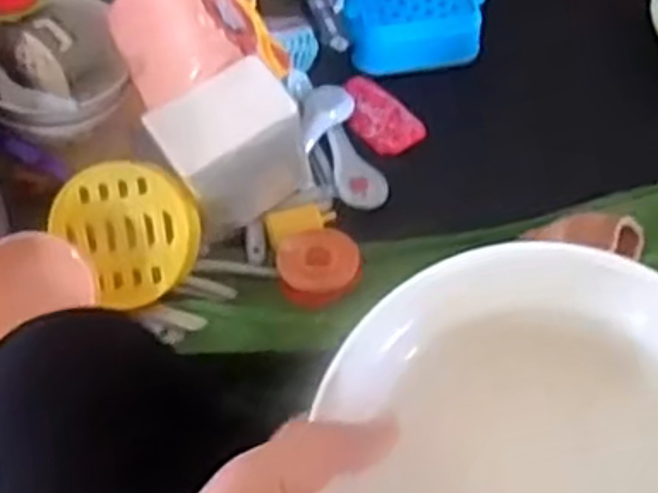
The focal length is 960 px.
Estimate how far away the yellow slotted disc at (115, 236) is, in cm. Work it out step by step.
Edges: (86, 168), (174, 290)
Real span ≈ 10.3 cm
Span in the image = √((174 − 86)² + (290 − 168)²) = 150 px
Distance from the camera = focal length × real span / span in the image = 960 × 10.3 / 150 = 65.9 cm
